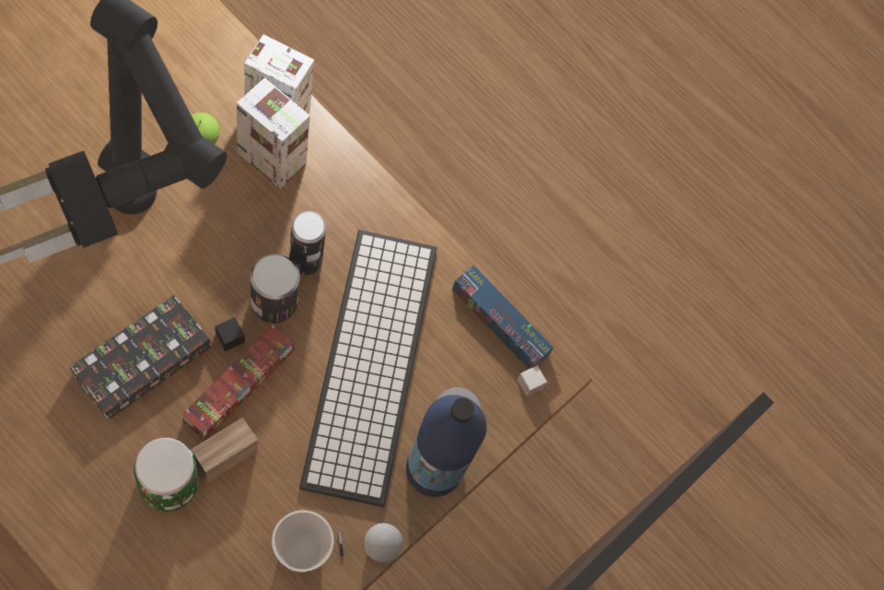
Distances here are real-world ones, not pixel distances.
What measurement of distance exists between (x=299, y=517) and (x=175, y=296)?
397mm

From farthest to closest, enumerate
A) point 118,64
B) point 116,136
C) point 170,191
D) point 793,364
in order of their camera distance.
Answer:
point 793,364 > point 170,191 > point 116,136 > point 118,64

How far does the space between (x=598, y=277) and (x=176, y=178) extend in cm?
145.2

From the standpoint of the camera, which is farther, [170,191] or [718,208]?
[718,208]

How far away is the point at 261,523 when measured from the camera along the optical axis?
6.700 feet

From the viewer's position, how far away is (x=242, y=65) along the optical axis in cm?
232.3

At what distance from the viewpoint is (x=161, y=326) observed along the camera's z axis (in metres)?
2.093

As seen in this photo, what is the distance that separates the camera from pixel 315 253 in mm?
2119

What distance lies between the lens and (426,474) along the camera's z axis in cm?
199.2

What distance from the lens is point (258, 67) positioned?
7.032 feet

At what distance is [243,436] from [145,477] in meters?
0.158

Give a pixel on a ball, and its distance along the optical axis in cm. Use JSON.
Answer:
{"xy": [383, 542], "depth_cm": 199.8}

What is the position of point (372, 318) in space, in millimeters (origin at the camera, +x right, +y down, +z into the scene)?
(-109, 37, 2166)

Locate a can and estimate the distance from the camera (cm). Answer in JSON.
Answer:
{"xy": [308, 241], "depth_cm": 207.6}

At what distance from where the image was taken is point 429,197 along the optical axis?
3.128m

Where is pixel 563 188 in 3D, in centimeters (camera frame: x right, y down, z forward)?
(27.9, -24.5, 318.0)

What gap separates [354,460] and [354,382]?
0.409ft

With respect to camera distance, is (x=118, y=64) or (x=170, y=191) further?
(x=170, y=191)

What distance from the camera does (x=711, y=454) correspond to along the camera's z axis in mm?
1781
